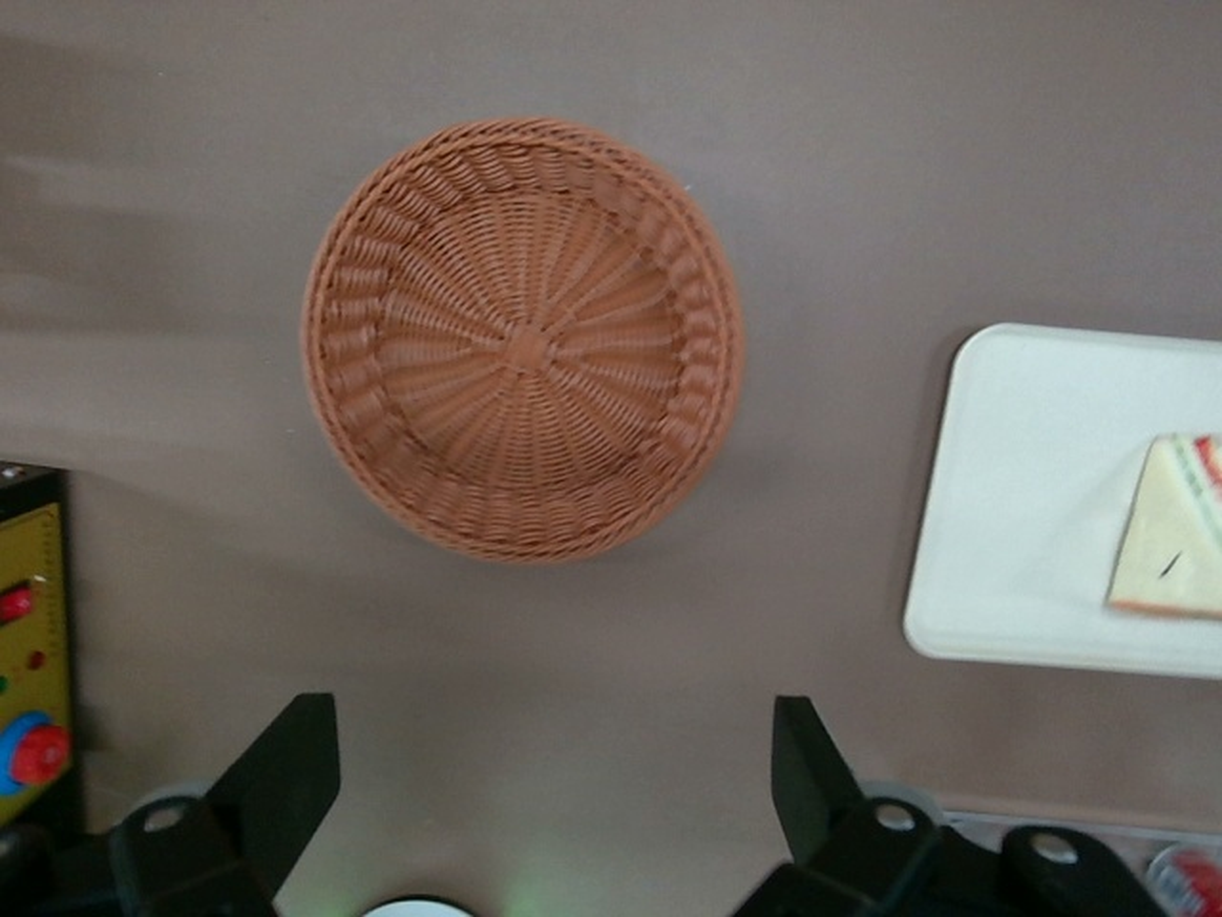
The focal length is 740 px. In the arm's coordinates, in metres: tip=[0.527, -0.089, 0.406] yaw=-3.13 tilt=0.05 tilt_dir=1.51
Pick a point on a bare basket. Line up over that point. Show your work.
Bare basket: pixel (520, 342)
Where the gripper would land: (598, 428)
Error right in the image ~ -0.054 m
Error up in the image ~ 0.063 m
Image right, in the arm's axes = (cos(yaw), sin(yaw)) = (cos(-3.13), sin(-3.13)) = (-1.000, -0.012)
Image up, in the arm's axes = (-sin(yaw), cos(yaw)) = (0.012, -1.000)
Move = error right * image right + error up * image up = -0.054 * (-1.000, -0.012) + 0.063 * (0.012, -1.000) = (0.055, -0.062) m
New position = tip + move = (0.527, -0.089) + (0.055, -0.062) = (0.582, -0.151) m
Distance to move = sqrt(0.055**2 + (-0.062)**2) = 0.083 m
Lined up before the move (within 0.02 m)? 0.083 >= 0.02, so no
